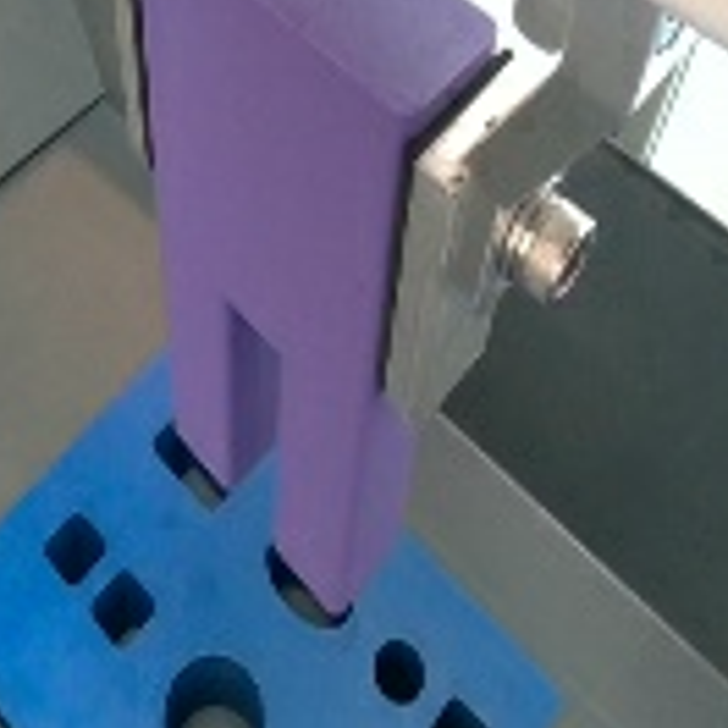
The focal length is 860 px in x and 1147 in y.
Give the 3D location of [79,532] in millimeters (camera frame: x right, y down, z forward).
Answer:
(-136, 61, 399)

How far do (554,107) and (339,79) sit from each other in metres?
0.03

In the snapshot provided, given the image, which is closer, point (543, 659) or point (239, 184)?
point (239, 184)

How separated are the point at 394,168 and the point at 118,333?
16.23 inches

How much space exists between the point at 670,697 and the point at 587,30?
0.40 m

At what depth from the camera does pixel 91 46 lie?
1.887 ft

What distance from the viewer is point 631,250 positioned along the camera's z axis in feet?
1.33

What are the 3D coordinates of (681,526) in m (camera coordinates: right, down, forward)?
(0.153, 0.060, 0.440)

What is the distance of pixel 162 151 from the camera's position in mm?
149

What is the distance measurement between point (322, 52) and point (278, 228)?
0.092 feet

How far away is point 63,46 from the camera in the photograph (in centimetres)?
56.5

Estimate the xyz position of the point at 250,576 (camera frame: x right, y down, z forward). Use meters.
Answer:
(-0.052, 0.073, 0.389)

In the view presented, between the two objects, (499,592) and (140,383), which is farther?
(499,592)

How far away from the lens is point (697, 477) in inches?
16.73

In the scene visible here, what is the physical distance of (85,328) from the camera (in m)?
0.50

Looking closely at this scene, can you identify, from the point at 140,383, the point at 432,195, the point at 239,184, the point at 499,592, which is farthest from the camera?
the point at 499,592

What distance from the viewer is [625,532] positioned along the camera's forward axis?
0.46 meters

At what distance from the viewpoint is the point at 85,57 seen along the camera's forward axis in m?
0.57

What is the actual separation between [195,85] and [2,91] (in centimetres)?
46.4

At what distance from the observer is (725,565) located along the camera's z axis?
0.43 m

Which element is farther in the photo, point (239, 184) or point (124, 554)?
point (124, 554)

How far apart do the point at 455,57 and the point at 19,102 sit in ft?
1.65

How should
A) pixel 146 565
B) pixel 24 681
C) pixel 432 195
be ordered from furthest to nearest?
1. pixel 146 565
2. pixel 24 681
3. pixel 432 195
